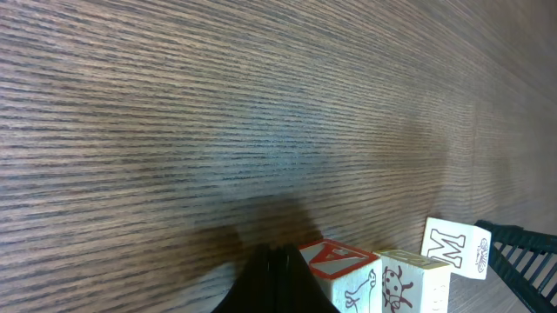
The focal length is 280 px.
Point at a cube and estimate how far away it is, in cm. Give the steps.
Pixel: (457, 243)
Opposite edges: (452, 270), (460, 223)
Size in pixels = sqrt((460 - 452)^2 + (270 - 223)^2) = 48 px
Real size ≈ 2.9 cm
Distance = focal length * real size / size in pixels = 280 * 2.9 / 48 = 16.9 cm
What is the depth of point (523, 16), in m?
0.324
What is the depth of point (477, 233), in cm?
17.2
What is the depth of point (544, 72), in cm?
40.0
